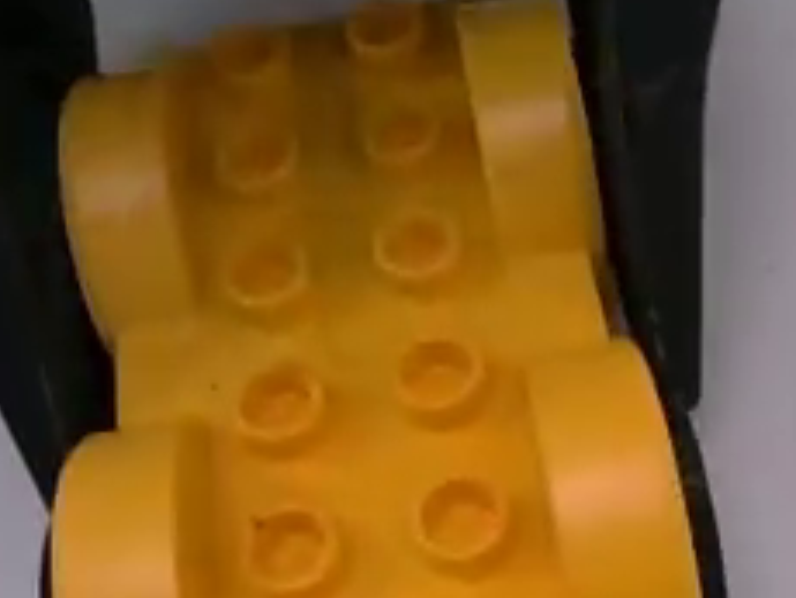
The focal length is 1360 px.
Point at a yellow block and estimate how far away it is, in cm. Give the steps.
Location: (382, 478)
Endpoints: (65, 472), (612, 332)
Span in pixels = sqrt((612 - 65)^2 + (472 - 332)^2) = 565 px
Real span ≈ 5.4 cm
Distance from the camera = focal length * real span / span in pixels = 1360 * 5.4 / 565 = 13.0 cm
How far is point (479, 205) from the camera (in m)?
0.144
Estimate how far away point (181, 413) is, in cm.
13.6
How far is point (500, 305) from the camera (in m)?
0.139
